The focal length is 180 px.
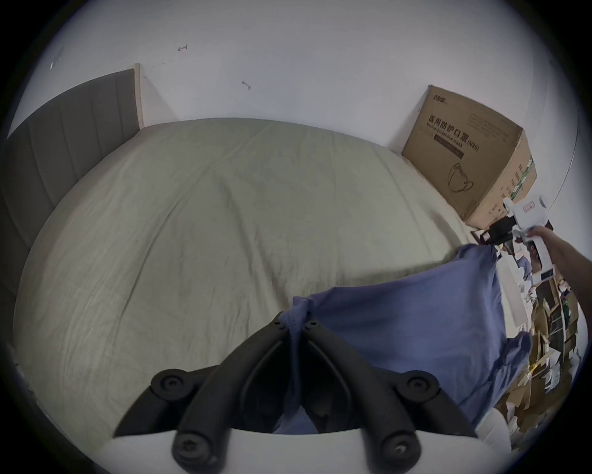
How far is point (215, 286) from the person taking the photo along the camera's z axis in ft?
0.61

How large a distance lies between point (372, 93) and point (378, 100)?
0.160 feet

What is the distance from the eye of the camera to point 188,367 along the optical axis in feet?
0.40

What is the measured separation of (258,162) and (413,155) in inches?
35.45

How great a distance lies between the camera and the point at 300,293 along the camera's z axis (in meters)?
0.20

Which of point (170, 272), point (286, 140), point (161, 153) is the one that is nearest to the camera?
point (170, 272)

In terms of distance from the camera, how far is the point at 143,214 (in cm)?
22.5

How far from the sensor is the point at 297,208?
300 mm

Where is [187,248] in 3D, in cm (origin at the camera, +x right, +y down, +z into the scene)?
(-14.8, 1.5, 20.7)

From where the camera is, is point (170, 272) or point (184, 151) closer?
point (170, 272)

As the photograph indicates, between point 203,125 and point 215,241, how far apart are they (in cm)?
64.2

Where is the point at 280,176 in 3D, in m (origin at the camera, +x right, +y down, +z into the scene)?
(-0.034, -0.131, 0.358)

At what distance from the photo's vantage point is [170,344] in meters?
0.13

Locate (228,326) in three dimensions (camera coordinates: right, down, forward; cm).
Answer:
(-7.1, 9.3, 16.1)

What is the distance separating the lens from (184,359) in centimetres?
12.5

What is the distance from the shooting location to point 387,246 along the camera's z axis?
284 millimetres

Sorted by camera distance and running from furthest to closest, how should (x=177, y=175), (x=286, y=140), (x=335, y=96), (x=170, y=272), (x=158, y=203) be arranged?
(x=335, y=96) → (x=286, y=140) → (x=177, y=175) → (x=158, y=203) → (x=170, y=272)

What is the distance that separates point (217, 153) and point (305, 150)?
0.26 meters

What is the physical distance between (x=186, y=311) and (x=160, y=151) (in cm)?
48.7

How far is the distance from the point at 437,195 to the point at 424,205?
0.805ft

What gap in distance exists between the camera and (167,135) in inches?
18.68

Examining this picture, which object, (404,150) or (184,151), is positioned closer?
(184,151)
